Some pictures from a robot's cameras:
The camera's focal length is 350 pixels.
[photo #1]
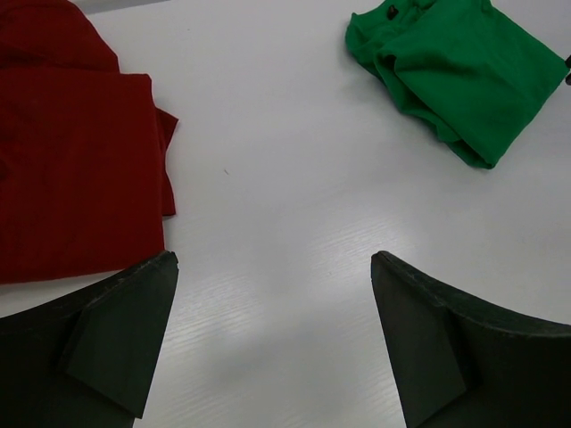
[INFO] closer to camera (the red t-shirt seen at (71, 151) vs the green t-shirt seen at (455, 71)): The red t-shirt
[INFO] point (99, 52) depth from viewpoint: 33.1 cm
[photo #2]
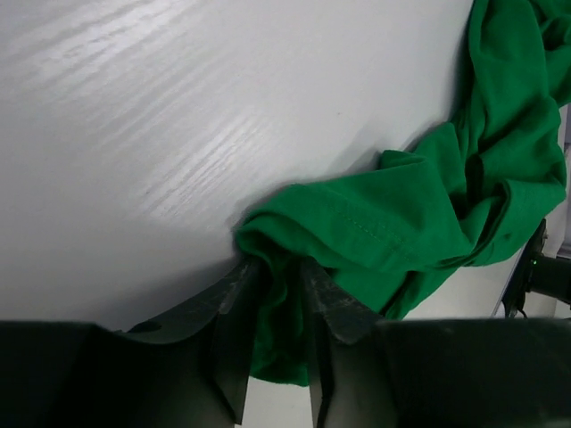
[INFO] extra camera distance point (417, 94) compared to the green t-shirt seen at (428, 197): 5.2 cm
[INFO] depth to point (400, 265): 16.8 cm
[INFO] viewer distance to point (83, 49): 9.1 cm
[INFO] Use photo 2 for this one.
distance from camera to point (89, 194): 10.0 cm
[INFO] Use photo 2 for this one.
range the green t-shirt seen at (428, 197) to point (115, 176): 13.5 cm
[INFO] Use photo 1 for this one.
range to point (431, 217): 38.1 cm
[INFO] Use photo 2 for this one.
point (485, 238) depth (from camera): 21.6 cm
